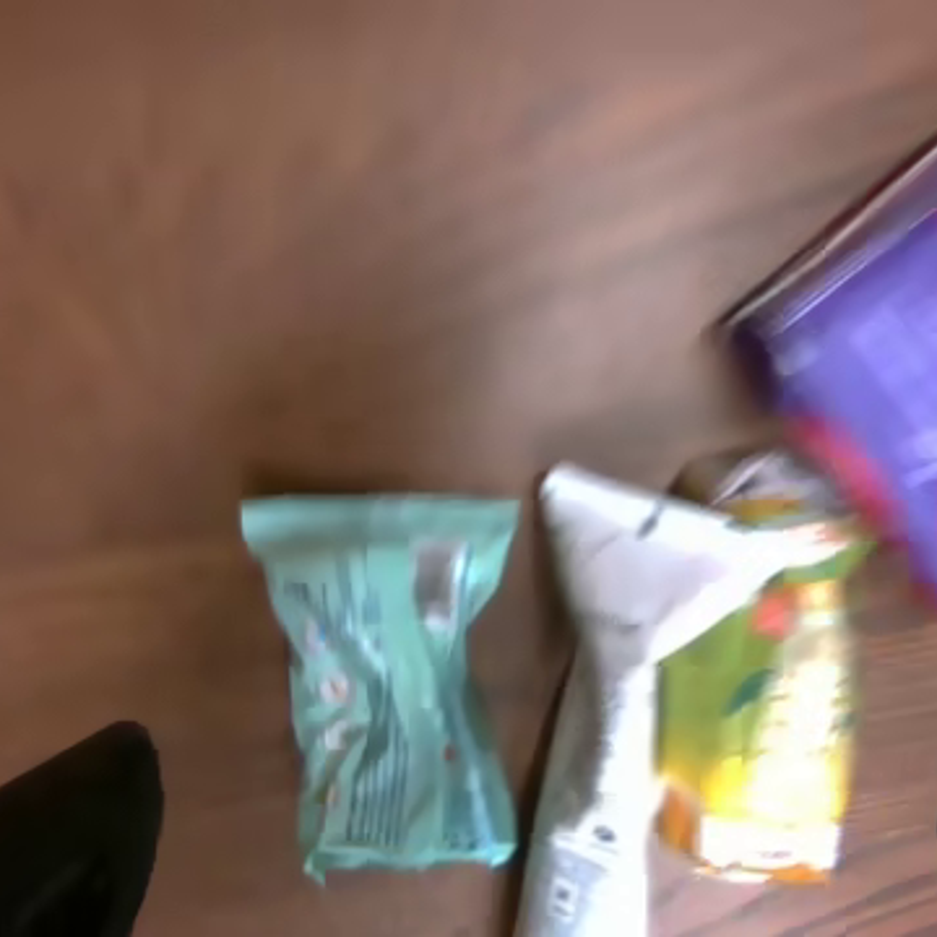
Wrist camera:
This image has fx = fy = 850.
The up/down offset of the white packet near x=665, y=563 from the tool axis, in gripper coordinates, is 6.1 centimeters down.
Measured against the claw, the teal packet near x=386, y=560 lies left.
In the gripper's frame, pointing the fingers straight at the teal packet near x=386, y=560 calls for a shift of 4.7 centimeters left and 6.9 centimeters down.
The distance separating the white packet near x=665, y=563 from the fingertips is 15.7 centimeters.
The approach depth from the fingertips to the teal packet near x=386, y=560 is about 15.5 centimeters.
